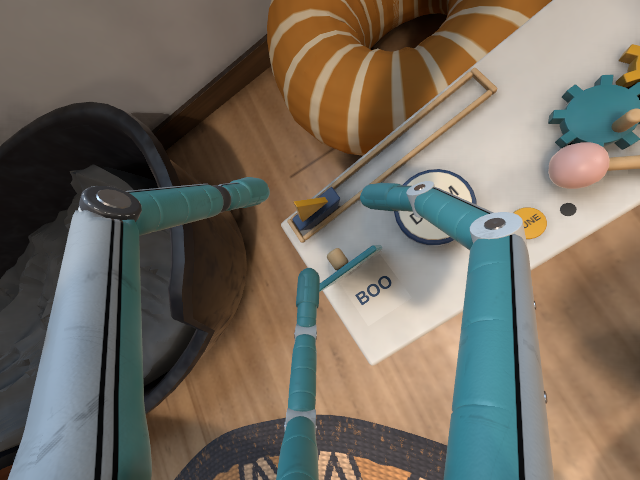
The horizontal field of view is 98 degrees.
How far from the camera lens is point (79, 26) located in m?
0.48

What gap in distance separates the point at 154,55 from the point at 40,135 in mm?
270

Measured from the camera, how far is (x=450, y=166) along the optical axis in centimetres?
30.8

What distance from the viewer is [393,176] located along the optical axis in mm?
328

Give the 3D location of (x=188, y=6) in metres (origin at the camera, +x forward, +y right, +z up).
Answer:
(0.526, -0.247, 0.438)

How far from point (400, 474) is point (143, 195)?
661 millimetres

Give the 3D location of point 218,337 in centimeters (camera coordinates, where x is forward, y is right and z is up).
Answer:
(65.8, -23.8, -22.9)

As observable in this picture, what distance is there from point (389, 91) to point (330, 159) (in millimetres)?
223

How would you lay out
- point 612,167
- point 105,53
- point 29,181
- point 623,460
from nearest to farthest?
point 612,167
point 623,460
point 105,53
point 29,181

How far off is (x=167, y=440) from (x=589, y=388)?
2.982 ft

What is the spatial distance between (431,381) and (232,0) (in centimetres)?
82.8

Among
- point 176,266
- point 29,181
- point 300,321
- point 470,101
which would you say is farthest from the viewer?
point 29,181

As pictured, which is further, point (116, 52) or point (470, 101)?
point (116, 52)

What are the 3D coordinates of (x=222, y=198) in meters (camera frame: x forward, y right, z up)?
(0.124, -0.043, 0.018)

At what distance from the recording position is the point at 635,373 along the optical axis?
433mm

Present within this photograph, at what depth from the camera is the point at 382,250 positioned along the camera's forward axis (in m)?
0.33

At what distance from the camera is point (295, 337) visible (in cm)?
16.9

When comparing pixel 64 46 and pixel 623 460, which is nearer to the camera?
pixel 623 460

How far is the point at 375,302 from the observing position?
323 mm

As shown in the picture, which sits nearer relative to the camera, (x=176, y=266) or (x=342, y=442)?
(x=176, y=266)

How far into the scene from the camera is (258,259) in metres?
0.67

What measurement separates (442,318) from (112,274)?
1.000ft

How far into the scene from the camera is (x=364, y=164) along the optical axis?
337 millimetres
